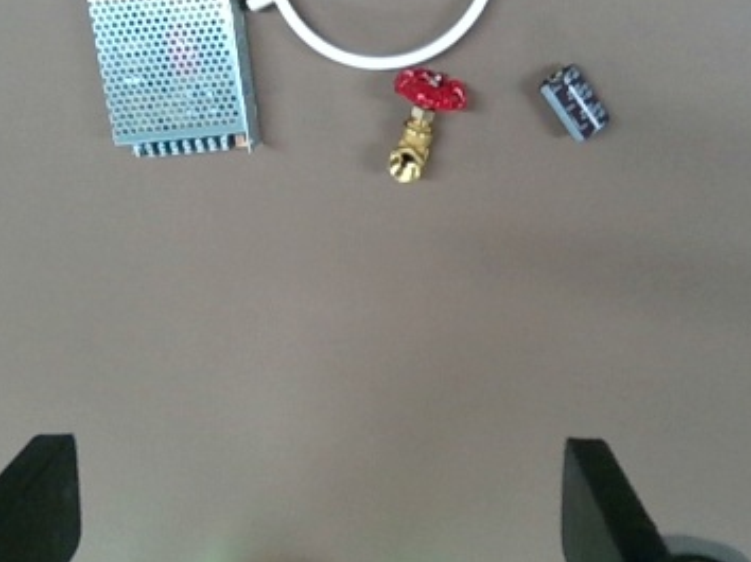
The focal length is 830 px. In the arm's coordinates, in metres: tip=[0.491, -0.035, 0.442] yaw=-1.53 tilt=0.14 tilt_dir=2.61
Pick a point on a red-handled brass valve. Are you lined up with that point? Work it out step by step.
Red-handled brass valve: at (433, 94)
Spot straight below the gripper: (402, 138)
Offset right in the image ≈ 0.022 m
Offset up in the image ≈ 0.031 m
Image right, in the arm's axes = (cos(yaw), sin(yaw)) = (cos(-1.53), sin(-1.53)) = (0.041, -0.999)
Image up, in the arm's axes = (-sin(yaw), cos(yaw)) = (0.999, 0.041)
Move = offset right × image right + offset up × image up = 0.022 × (0.041, -0.999) + 0.031 × (0.999, 0.041) = (0.032, -0.021) m
New position = tip + move = (0.491, -0.035) + (0.032, -0.021) = (0.523, -0.056) m
Length of the move = √(0.032² + (-0.021)²) = 0.038 m
Lined up (within 0.02 m)? 0.038 ≥ 0.02, so no
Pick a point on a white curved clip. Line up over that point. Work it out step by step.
White curved clip: at (376, 62)
Spot straight below the gripper: (402, 138)
Offset right in the image ≈ -0.017 m
Offset up in the image ≈ 0.053 m
Image right, in the arm's axes = (cos(yaw), sin(yaw)) = (cos(-1.53), sin(-1.53)) = (0.041, -0.999)
Image up, in the arm's axes = (-sin(yaw), cos(yaw)) = (0.999, 0.041)
Move = offset right × image right + offset up × image up = -0.017 × (0.041, -0.999) + 0.053 × (0.999, 0.041) = (0.052, 0.019) m
New position = tip + move = (0.491, -0.035) + (0.052, 0.019) = (0.543, -0.016) m
Length of the move = √(0.052² + 0.019²) = 0.055 m
Lined up already (within 0.02 m)? 0.055 ≥ 0.02, so no
